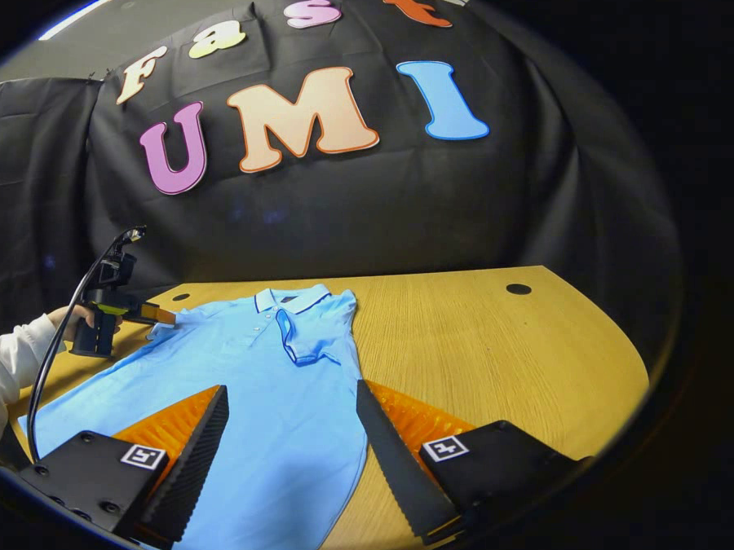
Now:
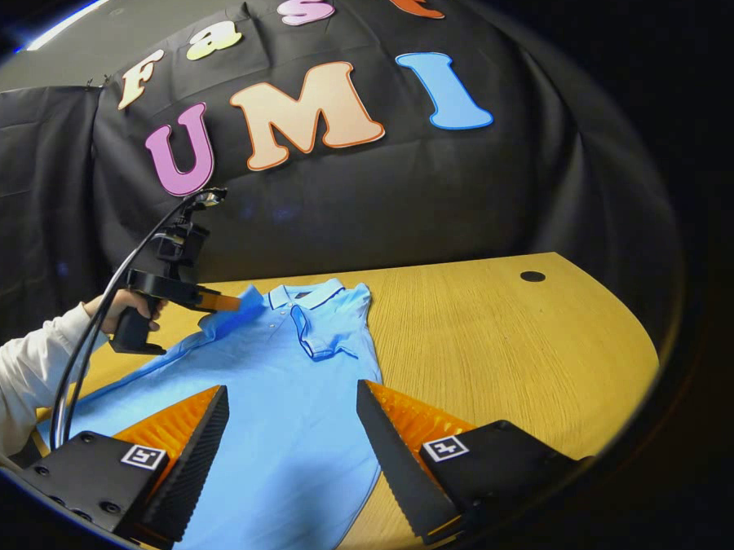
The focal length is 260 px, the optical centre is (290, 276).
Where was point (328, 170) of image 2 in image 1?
[319, 175]
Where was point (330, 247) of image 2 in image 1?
[318, 252]
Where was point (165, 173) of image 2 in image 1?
[158, 171]
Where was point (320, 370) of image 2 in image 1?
[303, 375]
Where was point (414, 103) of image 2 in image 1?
[411, 112]
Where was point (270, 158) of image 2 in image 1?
[262, 161]
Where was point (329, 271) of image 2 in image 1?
[316, 276]
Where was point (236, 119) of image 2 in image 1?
[231, 119]
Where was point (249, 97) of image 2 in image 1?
[247, 98]
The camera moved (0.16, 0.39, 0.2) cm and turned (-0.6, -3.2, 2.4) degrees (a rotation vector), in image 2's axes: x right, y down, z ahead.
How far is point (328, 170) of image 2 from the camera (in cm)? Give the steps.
In image 1: (319, 175)
Lens distortion: too large to triangulate
Depth ≈ 59.1 cm
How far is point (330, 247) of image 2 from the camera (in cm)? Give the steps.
In image 1: (318, 252)
Lens distortion: small
Without the rotation = (318, 252) rotated by (0.6, 3.2, -2.4) degrees = (332, 248)
Disparity in x = 332 - 330 = 2 px, too small to triangulate
Depth ≈ 67.4 cm
